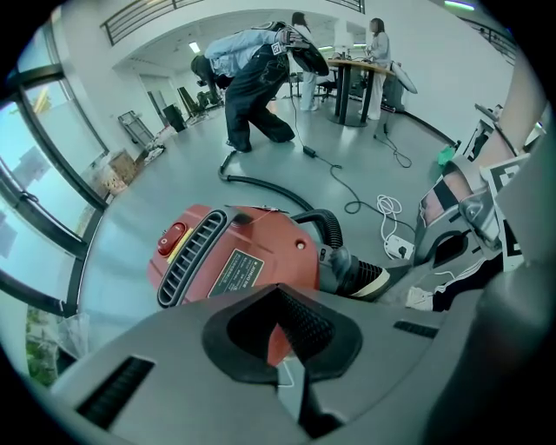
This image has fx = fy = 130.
With pixel (388, 177) as zero, what's the depth of pixel (326, 121)? Measure in mm. Answer: 615 mm
With pixel (233, 191) as zero, what's the depth of pixel (189, 111)? Measure in mm. Answer: 4022 mm
With pixel (321, 156) as zero, what's the depth of pixel (348, 130)? Measure in mm. Answer: 252 mm
Depth estimate for pixel (350, 231), please. Measure in mm. Answer: 602 mm
